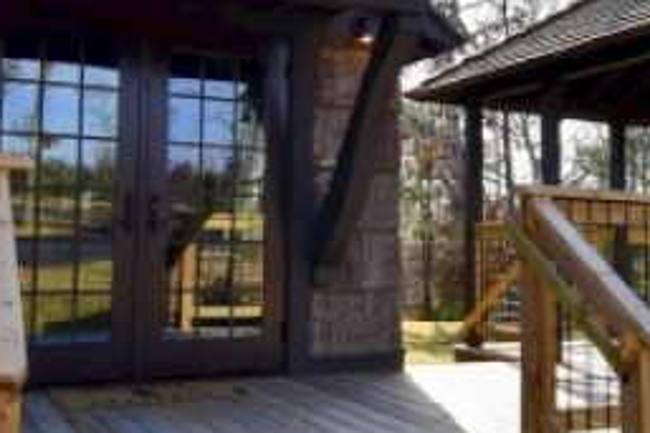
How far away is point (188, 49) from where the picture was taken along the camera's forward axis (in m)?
4.88

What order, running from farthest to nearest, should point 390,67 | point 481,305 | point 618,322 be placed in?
point 481,305 → point 390,67 → point 618,322

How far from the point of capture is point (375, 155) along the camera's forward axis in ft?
15.9

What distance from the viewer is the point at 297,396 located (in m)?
4.48

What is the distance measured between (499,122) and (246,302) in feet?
37.1

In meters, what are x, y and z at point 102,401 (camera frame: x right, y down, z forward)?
(-1.16, 0.96, 4.24)

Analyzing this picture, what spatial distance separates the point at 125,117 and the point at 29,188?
2.23ft

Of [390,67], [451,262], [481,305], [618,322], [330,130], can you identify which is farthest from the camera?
[451,262]

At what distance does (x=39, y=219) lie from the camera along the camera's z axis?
453cm

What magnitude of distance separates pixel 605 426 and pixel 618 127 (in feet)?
18.3

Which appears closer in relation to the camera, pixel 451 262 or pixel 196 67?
pixel 196 67

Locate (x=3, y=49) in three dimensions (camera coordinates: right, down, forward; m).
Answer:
(-1.81, -0.95, 4.47)

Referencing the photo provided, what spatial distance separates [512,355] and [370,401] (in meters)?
2.64

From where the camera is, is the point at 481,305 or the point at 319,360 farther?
the point at 481,305

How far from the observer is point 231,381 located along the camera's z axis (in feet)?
16.0

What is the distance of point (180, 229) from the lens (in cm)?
488

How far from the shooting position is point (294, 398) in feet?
14.5

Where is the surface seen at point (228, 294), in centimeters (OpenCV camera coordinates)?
(-60, 49, 501)

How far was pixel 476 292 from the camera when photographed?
712 centimetres

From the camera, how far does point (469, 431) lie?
3676mm

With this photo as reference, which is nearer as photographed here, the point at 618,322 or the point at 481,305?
the point at 618,322

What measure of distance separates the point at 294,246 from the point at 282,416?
4.77 ft

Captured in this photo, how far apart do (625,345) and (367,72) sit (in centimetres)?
251
